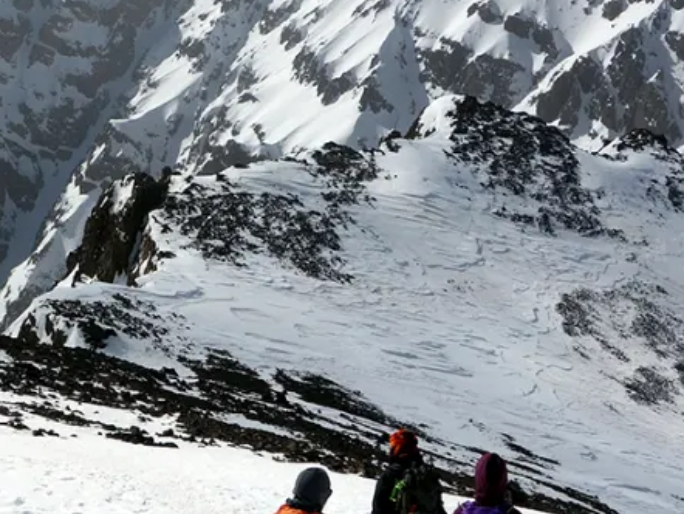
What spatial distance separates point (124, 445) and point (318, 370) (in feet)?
60.7

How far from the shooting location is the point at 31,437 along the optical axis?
63.1 ft

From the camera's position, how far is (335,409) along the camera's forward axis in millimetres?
33537

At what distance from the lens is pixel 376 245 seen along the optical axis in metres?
58.4

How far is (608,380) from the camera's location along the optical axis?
47.3m

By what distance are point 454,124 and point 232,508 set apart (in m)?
65.1

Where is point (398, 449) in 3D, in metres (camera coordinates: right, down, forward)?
(0.58, 1.99, 9.41)

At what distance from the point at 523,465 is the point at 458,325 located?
19981mm

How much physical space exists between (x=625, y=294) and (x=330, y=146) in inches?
1046

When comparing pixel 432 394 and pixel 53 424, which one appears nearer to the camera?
pixel 53 424

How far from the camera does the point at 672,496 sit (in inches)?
1268

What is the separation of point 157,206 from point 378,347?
893 inches

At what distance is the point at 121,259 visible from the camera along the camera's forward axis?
5923 cm

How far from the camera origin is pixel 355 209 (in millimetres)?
62291

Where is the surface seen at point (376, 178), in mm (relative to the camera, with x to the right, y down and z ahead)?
(2581, -5746, 67563)

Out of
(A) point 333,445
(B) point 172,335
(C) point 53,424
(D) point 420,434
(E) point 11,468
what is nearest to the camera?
(E) point 11,468

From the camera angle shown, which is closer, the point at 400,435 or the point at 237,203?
the point at 400,435

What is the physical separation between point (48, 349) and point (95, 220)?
34.2 metres

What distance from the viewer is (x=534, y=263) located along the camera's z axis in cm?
5967

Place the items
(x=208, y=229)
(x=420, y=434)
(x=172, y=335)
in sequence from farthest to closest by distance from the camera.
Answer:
(x=208, y=229)
(x=172, y=335)
(x=420, y=434)

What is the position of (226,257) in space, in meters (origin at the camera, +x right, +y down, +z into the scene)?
(-6.48, 0.05, 52.55)

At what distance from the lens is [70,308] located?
124 feet

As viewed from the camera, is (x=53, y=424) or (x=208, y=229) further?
(x=208, y=229)
